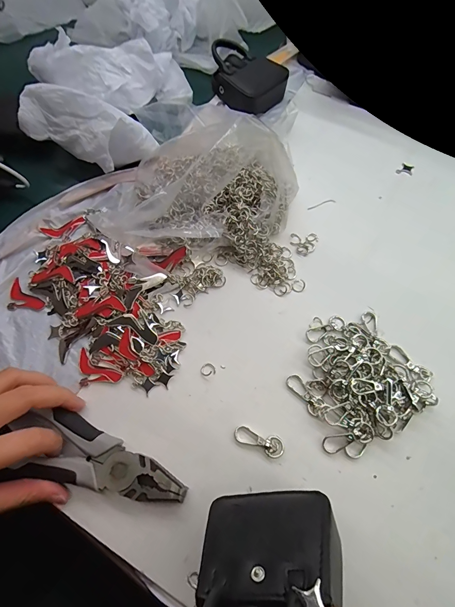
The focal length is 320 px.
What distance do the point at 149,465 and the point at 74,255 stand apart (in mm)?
211

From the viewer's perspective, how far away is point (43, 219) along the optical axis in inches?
13.47

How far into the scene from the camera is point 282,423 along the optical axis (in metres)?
0.257

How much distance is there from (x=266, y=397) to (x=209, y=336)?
74 mm

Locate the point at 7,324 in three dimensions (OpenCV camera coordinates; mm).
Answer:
(-207, 20, 298)

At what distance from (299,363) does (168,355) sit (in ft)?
0.378

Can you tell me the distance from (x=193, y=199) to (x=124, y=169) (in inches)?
4.22

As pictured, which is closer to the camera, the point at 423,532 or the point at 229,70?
the point at 423,532

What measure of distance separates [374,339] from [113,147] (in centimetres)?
31.6

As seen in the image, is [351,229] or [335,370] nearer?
[335,370]

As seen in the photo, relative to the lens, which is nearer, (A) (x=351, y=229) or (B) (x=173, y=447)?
(B) (x=173, y=447)

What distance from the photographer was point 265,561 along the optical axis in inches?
6.52

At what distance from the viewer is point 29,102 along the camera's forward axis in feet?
1.111

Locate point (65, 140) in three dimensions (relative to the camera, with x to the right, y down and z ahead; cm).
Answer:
(-17.4, -17.5, 34.2)

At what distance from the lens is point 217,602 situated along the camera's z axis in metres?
0.149

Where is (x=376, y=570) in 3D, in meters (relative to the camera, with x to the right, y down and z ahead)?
(0.102, 0.183, 0.217)

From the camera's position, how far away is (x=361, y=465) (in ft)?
0.804

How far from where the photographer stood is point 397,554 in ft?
0.726

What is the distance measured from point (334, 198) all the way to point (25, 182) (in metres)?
0.334

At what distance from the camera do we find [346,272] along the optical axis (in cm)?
31.6

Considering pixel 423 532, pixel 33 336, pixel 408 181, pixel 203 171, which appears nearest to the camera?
pixel 423 532

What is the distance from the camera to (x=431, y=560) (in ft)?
0.725

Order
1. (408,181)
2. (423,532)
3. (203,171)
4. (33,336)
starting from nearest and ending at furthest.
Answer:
(423,532) → (33,336) → (203,171) → (408,181)
